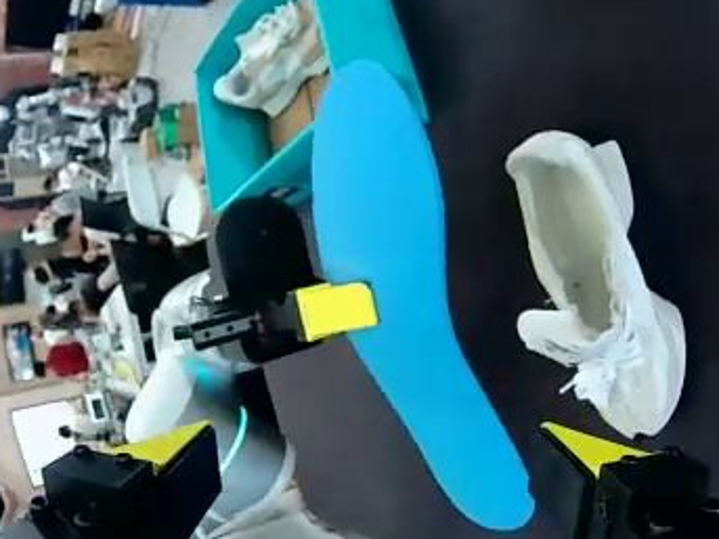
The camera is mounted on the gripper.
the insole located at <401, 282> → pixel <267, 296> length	13.2 cm
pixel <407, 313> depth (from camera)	19.7 cm
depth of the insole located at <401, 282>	19.6 cm
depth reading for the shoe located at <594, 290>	36.8 cm
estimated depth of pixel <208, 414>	38.8 cm
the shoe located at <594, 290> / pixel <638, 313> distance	7.7 cm
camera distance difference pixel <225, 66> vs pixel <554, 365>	28.1 cm
